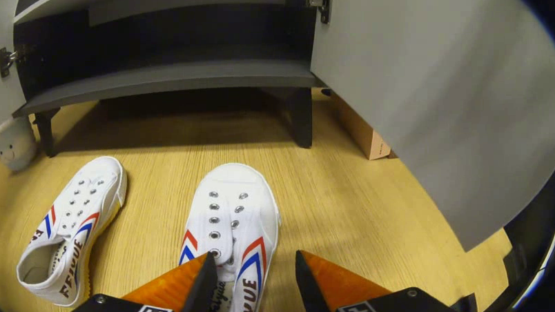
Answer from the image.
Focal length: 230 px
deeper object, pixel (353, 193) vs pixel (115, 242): Pixel (353, 193)
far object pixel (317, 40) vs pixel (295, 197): Pixel (295, 197)
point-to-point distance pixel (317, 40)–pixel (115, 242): 12.6 inches
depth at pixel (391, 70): 4.6 inches
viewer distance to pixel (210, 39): 16.1 inches
